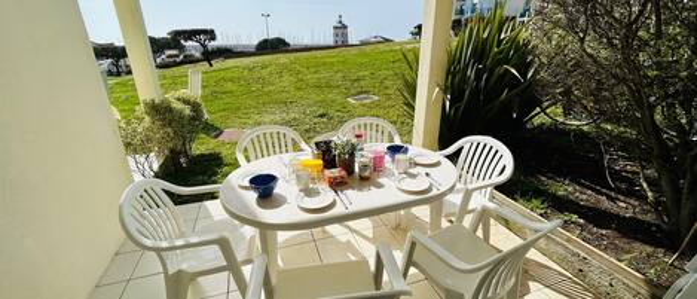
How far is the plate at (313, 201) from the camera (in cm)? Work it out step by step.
Edge pixels: (296, 202), (335, 199)
True size ~ 18.0 cm
Size in pixels = sqrt((335 - 296)**2 + (202 - 199)**2) = 39 px
Focal length ~ 310 px
Depth = focal length * true size / size in pixels = 310 * 18.0 / 39 = 143.1 cm
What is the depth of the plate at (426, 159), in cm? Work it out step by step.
Edge pixels: (413, 159), (440, 159)
True size ~ 15.7 cm
Size in pixels = 440 - 413 = 27 px
Depth = focal length * true size / size in pixels = 310 * 15.7 / 27 = 180.3 cm
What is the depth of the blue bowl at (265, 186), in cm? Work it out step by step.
Edge pixels: (248, 180), (278, 180)
True size ~ 14.3 cm
Size in pixels = 278 - 248 = 30 px
Depth = focal length * true size / size in pixels = 310 * 14.3 / 30 = 147.8 cm
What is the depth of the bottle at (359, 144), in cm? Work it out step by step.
Edge pixels: (358, 131), (359, 155)
True size ~ 13.9 cm
Size in pixels = sqrt((359 - 358)**2 + (155 - 131)**2) = 24 px
Depth = focal length * true size / size in pixels = 310 * 13.9 / 24 = 179.5 cm
